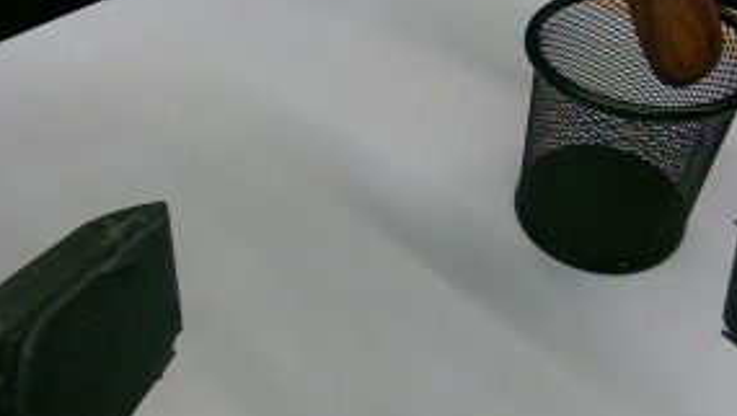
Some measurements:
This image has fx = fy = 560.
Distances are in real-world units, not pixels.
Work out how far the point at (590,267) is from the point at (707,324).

Best guess: 0.05 m.

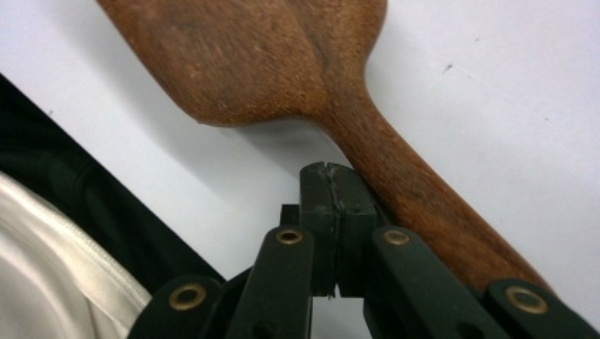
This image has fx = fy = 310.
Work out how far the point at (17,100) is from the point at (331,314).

Best guess: 0.25 m.

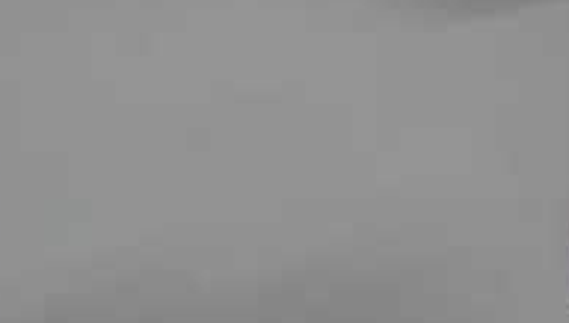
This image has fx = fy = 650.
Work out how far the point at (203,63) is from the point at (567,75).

Best guess: 0.15 m.

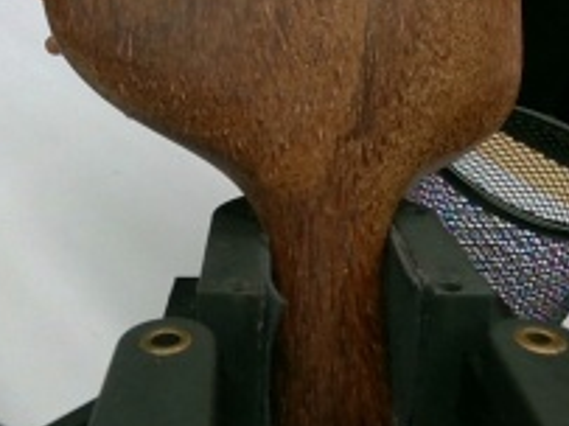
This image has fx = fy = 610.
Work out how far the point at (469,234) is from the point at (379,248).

Best guess: 0.13 m.

